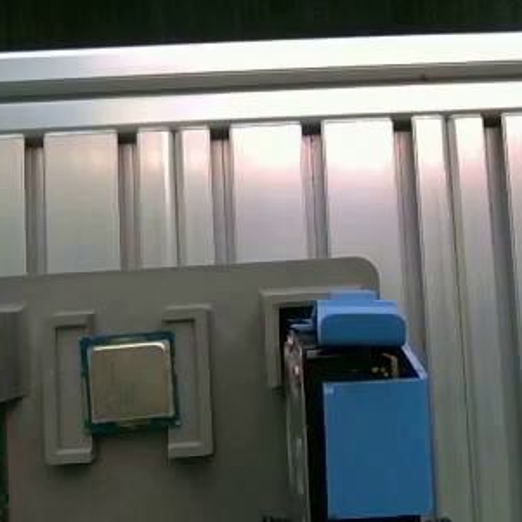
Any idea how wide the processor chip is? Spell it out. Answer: Three centimetres.
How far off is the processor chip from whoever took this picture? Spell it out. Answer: Twenty-six centimetres.
